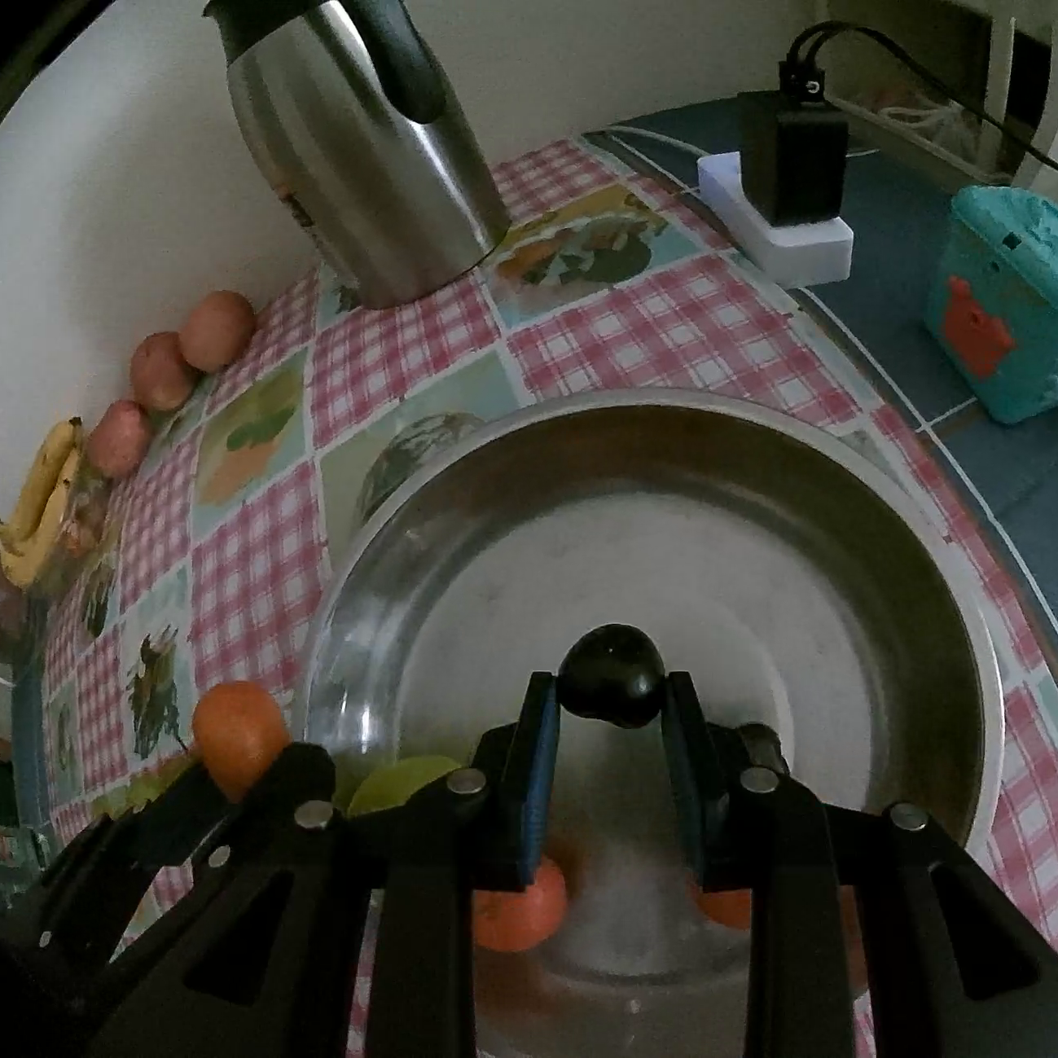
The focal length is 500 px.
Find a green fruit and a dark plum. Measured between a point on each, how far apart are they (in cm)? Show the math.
Green fruit: at (400, 782), depth ≈ 13.8 cm
Dark plum: at (613, 678), depth ≈ 11.0 cm
Difference in the image plane ≈ 8.0 cm
Depth difference = 13.8 - 11.0 = 2.8 cm
Total distance = √(difference in the image plane² + depth difference²) = √(8.0² + 2.8²) = 8.5 cm
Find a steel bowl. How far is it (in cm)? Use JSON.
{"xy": [933, 603], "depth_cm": 12.4}
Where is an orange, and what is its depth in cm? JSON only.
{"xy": [237, 737], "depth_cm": 9.7}
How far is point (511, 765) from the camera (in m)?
0.083
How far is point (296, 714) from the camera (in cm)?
15.1
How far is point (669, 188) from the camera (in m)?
0.258
